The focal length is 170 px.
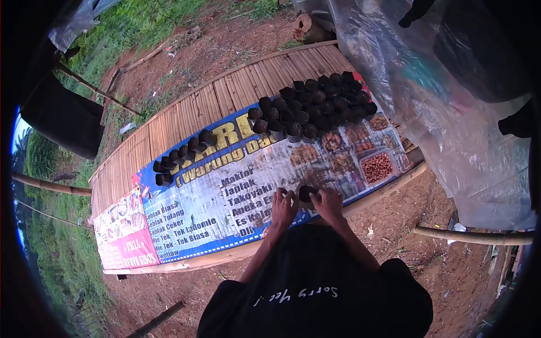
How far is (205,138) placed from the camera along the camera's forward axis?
0.69m

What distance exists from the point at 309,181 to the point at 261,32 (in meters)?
2.91

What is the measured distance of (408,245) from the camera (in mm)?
1291

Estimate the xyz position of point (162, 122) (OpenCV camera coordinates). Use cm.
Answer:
(-68.7, -28.8, 83.7)

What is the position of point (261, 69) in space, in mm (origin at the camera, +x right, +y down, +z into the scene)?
(-83, -529, 796)

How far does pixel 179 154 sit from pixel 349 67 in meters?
0.96

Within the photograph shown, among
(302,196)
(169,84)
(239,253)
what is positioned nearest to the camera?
(302,196)

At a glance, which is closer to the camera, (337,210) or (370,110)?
(337,210)

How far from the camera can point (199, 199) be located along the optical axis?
714mm

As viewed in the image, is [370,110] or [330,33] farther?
[330,33]

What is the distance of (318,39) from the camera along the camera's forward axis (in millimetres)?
877

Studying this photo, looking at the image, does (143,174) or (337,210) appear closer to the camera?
(337,210)

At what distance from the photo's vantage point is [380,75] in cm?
77.0

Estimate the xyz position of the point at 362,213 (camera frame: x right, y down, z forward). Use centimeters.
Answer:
(73.5, 36.9, 133.2)

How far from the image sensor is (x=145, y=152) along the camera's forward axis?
0.82 m

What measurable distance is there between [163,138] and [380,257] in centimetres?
195.5

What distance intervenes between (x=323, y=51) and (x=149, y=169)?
3.912 ft

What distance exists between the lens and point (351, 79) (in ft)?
2.16

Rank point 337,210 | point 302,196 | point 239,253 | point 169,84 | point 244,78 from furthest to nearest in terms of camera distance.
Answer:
point 169,84
point 244,78
point 239,253
point 302,196
point 337,210

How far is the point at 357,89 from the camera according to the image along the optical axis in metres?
0.66

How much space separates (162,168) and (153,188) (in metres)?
0.16

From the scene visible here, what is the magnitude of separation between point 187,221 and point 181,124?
50.2cm

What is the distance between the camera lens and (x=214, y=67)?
6.766 feet
